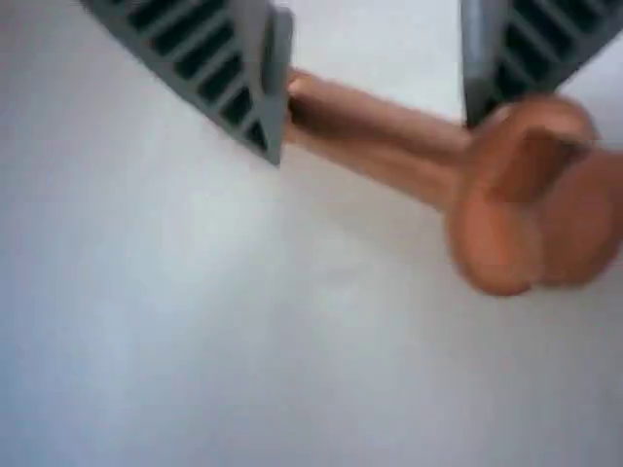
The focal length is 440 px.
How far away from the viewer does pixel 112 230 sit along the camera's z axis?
0.107 metres

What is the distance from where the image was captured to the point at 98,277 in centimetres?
11.0

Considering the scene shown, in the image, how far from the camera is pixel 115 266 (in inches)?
4.33

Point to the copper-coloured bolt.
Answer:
[526, 199]

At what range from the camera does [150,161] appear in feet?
0.343

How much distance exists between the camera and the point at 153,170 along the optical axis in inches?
4.11
